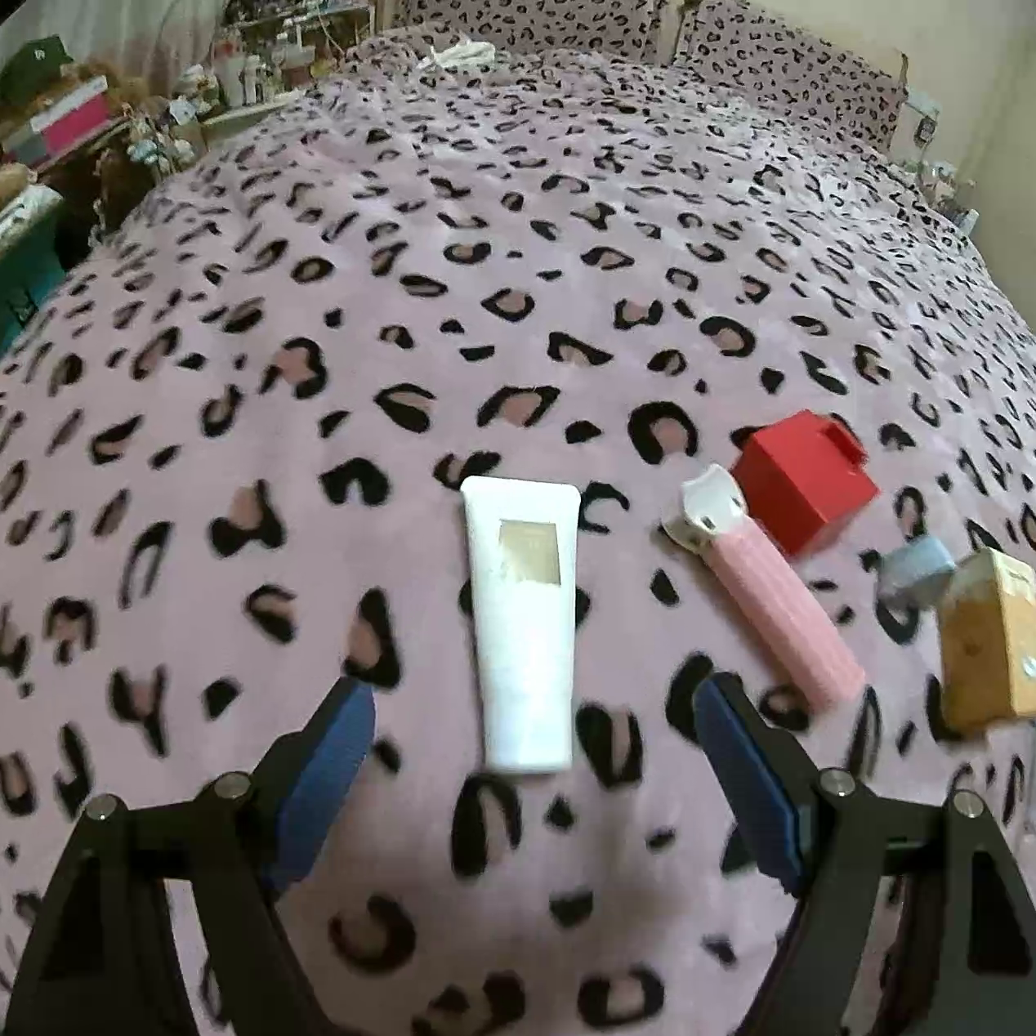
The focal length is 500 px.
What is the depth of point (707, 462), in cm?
21.9
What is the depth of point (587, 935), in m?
0.136
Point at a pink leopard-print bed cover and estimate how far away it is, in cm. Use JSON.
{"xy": [582, 270], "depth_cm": 27.6}
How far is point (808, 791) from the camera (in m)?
0.069
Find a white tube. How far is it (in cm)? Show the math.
Location: (519, 525)
Edges: (475, 624), (574, 624)
Size in the image = 574 - 475 = 99 px
Physical size ≈ 3.3 cm
Depth = focal length · physical size / size in the image = 500 · 3.3 / 99 = 16.7 cm
